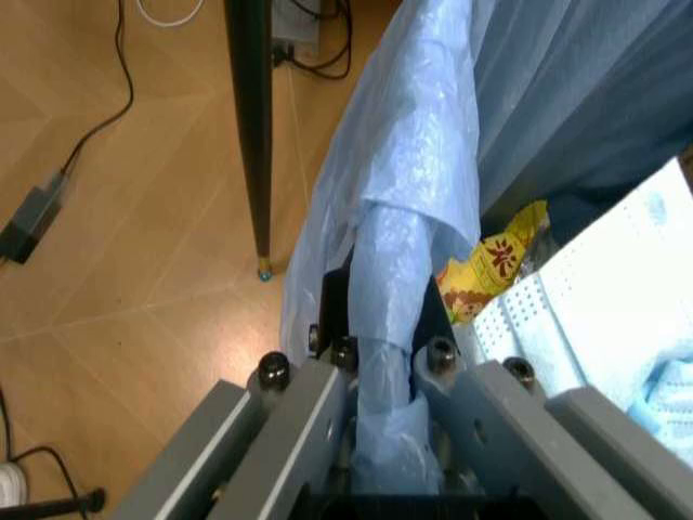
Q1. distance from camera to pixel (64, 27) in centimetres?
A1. 86.4 centimetres

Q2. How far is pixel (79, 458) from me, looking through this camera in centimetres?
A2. 67.0 centimetres

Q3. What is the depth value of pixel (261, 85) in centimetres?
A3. 38.0 centimetres

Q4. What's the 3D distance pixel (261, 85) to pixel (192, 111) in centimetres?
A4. 56.6 centimetres

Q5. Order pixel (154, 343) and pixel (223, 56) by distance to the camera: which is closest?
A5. pixel (154, 343)

